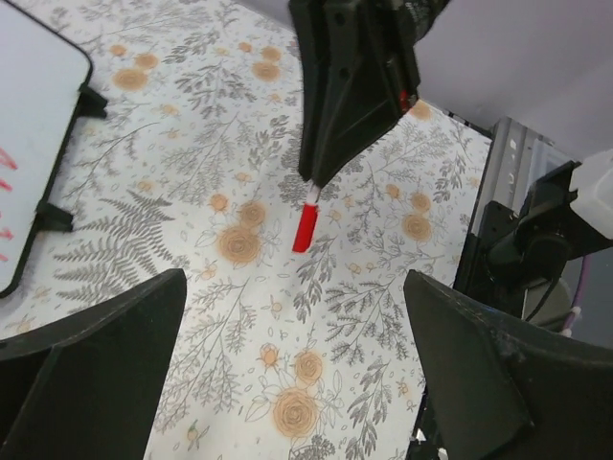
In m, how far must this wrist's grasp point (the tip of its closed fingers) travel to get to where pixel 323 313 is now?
0.244

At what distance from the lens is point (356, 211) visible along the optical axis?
17.92 inches

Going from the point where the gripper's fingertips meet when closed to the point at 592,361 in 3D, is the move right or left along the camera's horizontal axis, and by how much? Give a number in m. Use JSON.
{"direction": "right", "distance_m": 0.050}

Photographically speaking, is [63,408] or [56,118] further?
[56,118]

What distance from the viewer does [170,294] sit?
13.5 centimetres

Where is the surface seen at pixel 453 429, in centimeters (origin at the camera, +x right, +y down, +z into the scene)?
(4.4, 5.6, 10.6)

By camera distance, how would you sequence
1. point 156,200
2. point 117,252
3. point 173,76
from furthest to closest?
point 173,76, point 156,200, point 117,252

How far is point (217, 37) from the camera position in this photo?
0.546 meters

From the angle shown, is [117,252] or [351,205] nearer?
[117,252]

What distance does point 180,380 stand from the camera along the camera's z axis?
12.76 inches

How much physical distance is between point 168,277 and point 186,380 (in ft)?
0.741

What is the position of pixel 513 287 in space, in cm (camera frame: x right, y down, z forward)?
(25.3, 6.4, 43.9)

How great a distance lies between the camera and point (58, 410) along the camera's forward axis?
0.235ft

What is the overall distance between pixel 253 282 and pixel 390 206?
20.2cm

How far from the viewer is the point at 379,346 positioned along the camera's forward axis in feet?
1.251

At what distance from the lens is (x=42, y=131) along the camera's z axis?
364 mm

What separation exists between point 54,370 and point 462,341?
0.095 metres

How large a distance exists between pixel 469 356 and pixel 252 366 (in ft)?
0.909

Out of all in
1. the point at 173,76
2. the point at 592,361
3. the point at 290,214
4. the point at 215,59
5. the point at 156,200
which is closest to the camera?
the point at 592,361

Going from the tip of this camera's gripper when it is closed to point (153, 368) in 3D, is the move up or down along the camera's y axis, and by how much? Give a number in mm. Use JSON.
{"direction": "down", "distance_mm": 25}

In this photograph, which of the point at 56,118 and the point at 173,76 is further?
the point at 173,76

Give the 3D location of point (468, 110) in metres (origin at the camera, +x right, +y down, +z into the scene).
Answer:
(0.288, -0.208, 0.631)

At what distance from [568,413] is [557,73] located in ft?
2.074

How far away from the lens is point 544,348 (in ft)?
0.244

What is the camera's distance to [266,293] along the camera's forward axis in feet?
1.246

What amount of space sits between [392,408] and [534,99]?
515 millimetres

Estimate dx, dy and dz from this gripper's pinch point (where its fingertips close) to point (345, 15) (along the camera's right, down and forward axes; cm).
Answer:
(2.8, -14.2, 6.3)
